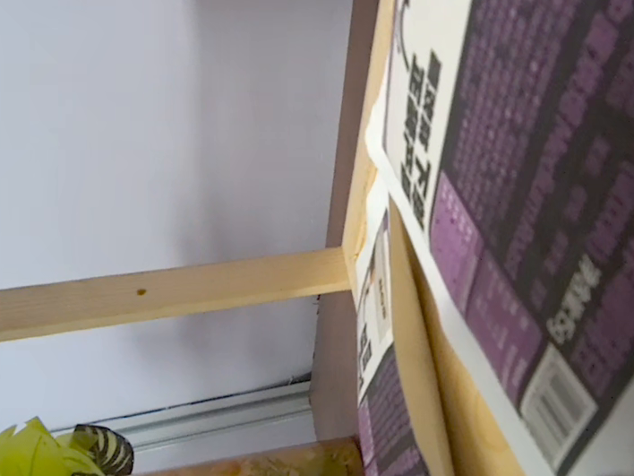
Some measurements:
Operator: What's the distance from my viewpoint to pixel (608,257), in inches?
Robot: Roughly 3.1 inches.
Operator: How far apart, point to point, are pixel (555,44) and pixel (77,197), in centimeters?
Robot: Estimated: 47.1 centimeters.
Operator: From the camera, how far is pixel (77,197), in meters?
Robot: Somewhere near 0.501 meters.
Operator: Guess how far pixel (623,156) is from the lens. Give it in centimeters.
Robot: It's about 7.2 centimeters away.
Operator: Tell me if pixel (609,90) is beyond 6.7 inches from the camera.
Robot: No.
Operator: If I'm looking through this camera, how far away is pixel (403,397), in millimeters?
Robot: Estimated at 161 millimeters.
